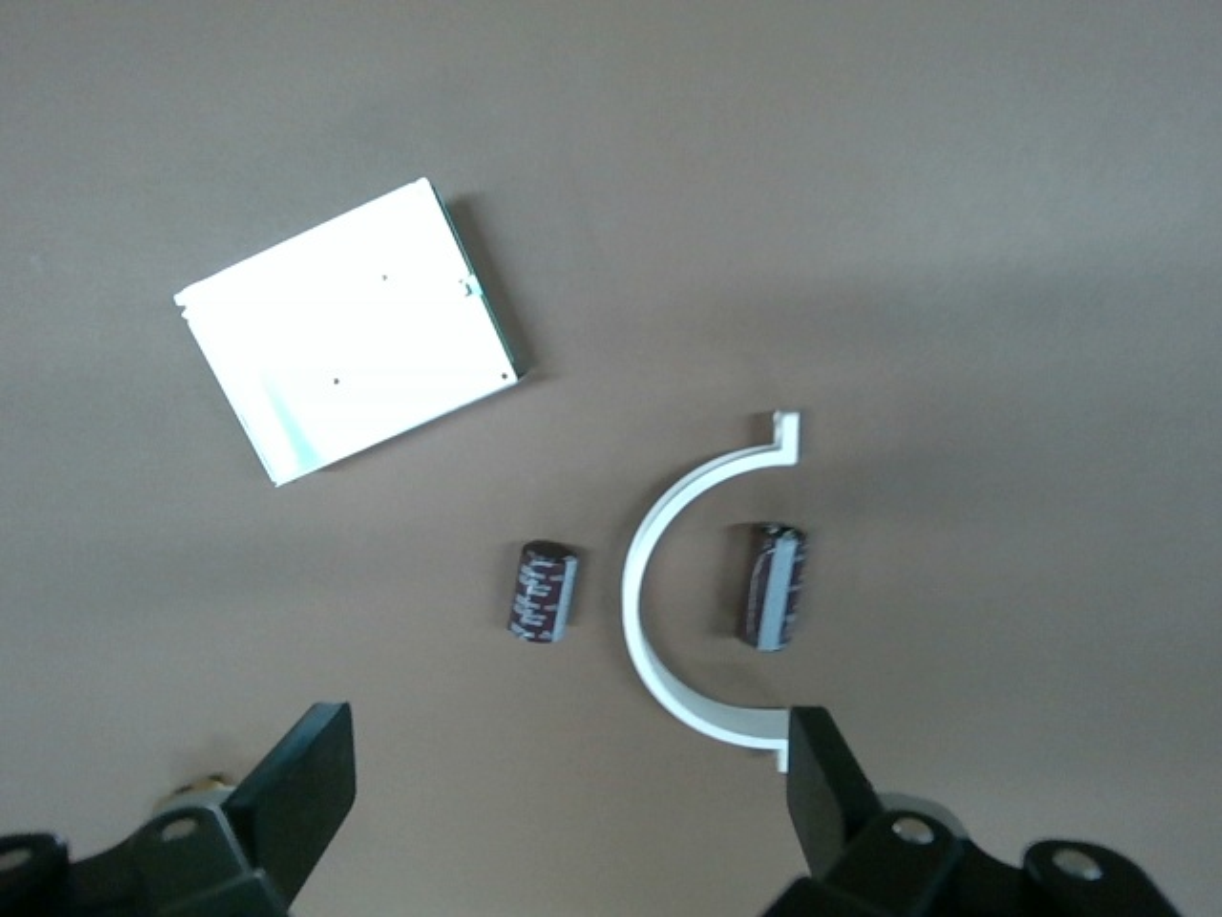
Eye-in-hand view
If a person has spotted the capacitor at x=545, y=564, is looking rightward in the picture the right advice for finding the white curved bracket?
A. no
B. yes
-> B
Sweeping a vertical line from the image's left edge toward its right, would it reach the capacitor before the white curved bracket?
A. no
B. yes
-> B
